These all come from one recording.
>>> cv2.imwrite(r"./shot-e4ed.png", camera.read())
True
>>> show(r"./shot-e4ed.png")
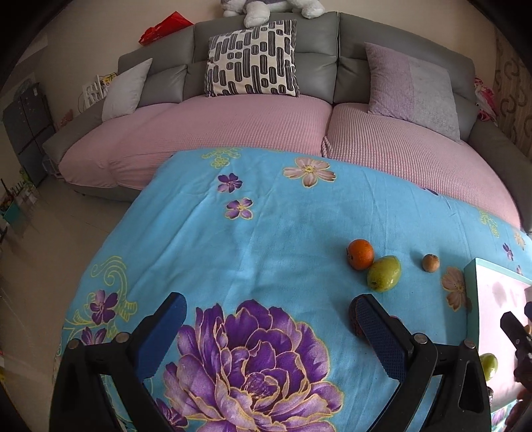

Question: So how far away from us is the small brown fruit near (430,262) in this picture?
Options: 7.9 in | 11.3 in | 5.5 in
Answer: 7.9 in

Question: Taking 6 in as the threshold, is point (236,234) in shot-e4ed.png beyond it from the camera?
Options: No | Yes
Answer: Yes

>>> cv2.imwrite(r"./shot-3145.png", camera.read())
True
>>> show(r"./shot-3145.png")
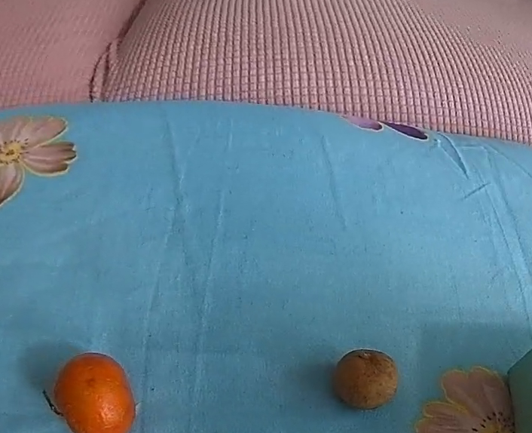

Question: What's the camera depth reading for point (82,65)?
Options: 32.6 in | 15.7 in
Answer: 15.7 in

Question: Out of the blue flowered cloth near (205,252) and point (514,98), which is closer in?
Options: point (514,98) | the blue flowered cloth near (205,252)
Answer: the blue flowered cloth near (205,252)

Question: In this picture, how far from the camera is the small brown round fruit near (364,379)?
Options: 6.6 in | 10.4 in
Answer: 6.6 in

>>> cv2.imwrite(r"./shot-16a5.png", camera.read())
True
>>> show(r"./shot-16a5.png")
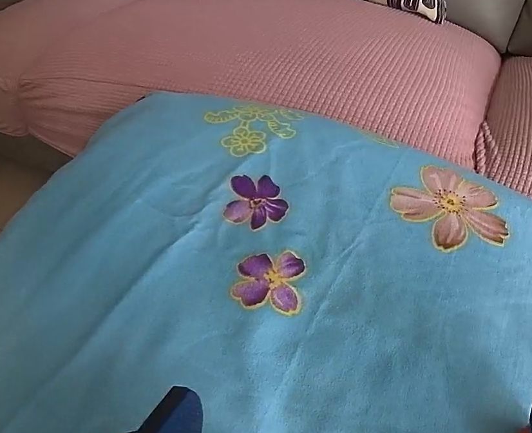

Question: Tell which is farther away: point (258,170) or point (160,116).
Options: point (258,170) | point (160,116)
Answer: point (160,116)

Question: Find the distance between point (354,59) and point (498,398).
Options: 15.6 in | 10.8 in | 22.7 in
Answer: 15.6 in

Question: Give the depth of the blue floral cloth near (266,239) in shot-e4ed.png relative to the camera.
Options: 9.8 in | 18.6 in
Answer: 9.8 in

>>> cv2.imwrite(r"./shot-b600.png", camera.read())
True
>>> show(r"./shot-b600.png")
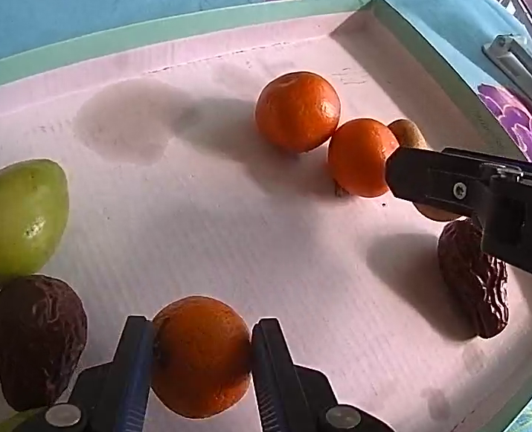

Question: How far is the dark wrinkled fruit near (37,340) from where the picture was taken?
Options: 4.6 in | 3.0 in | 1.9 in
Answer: 4.6 in

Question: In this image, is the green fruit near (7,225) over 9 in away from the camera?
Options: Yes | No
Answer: No

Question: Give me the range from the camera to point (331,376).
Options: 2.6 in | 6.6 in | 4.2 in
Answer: 6.6 in

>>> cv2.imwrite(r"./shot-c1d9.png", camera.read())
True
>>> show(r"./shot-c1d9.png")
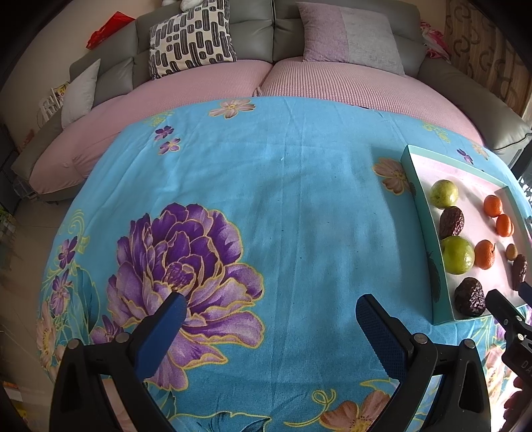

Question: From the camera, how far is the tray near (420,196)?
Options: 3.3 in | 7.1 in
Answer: 7.1 in

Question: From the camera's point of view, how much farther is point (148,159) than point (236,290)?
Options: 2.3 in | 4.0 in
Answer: 4.0 in

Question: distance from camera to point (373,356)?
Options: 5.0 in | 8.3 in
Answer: 5.0 in

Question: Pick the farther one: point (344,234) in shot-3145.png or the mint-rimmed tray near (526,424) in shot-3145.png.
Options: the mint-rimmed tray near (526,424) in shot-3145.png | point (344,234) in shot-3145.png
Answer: point (344,234) in shot-3145.png

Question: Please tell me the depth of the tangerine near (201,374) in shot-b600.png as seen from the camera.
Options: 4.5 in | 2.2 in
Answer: 4.5 in

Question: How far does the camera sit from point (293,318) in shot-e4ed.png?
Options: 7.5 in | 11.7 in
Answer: 7.5 in

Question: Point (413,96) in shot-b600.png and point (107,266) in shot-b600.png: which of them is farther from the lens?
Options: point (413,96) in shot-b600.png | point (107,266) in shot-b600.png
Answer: point (413,96) in shot-b600.png

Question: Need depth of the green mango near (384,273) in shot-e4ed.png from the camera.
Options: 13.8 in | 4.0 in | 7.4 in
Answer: 7.4 in

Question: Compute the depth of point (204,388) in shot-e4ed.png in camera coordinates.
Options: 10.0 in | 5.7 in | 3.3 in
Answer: 5.7 in

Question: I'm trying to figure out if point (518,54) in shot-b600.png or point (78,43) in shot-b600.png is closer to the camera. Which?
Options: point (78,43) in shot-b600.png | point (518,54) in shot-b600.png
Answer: point (78,43) in shot-b600.png

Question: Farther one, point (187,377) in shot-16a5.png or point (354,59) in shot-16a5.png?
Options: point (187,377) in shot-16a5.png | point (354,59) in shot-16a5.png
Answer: point (354,59) in shot-16a5.png

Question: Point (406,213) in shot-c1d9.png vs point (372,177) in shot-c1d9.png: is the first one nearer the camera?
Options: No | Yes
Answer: Yes

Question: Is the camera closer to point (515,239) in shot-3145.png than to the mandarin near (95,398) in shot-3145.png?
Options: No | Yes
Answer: No

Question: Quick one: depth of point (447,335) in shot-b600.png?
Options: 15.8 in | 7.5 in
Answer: 7.5 in

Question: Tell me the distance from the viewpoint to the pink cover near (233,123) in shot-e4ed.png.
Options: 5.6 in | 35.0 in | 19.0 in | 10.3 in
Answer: 19.0 in

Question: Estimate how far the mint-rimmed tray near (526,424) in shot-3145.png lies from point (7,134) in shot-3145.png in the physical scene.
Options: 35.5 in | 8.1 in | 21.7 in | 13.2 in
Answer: 13.2 in

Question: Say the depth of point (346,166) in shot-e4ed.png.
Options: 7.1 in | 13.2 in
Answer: 13.2 in

